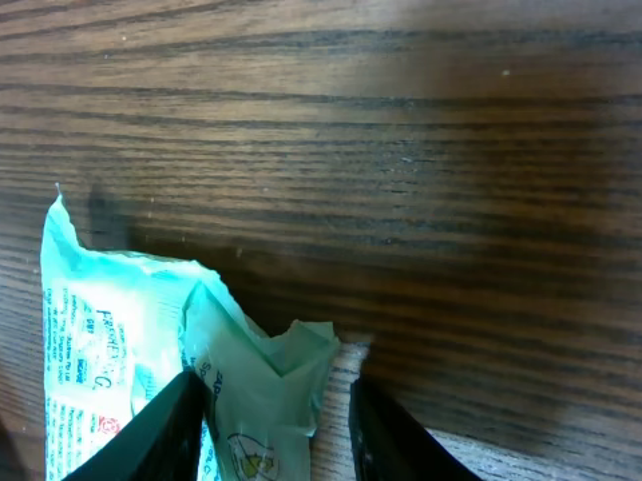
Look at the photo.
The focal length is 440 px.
Q1. Can you estimate how far the spot at pixel <7, 448> is from the spot at pixel <246, 66>? Measure in millimeters. Just the number.
A1. 186

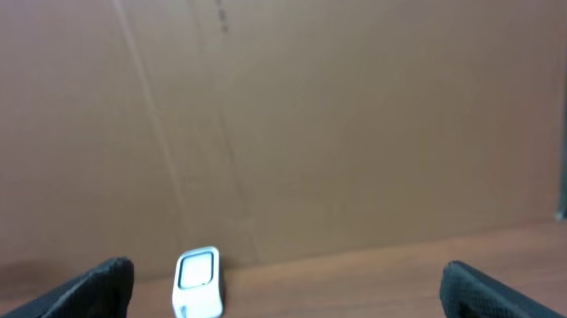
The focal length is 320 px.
Q2. Can you estimate how far the spot at pixel <392, 230> is from the spot at pixel <384, 256>? Measure in millimeters. Just the number.
A2. 60

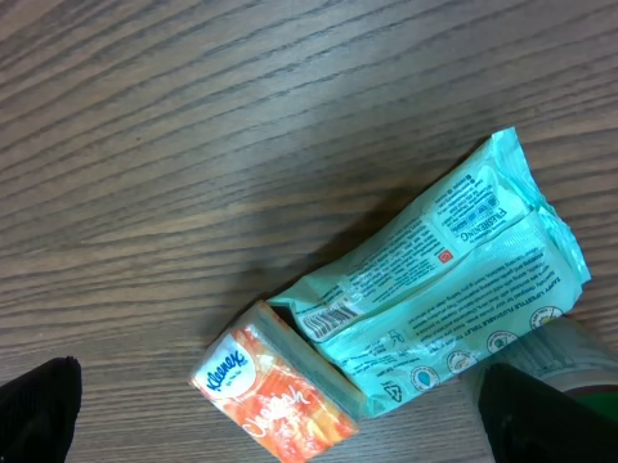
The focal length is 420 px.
Q3. Can you estimate how far the spot at pixel <456, 272> is from the spot at pixel <207, 359>? Measure in millimeters. Just the number.
A3. 120

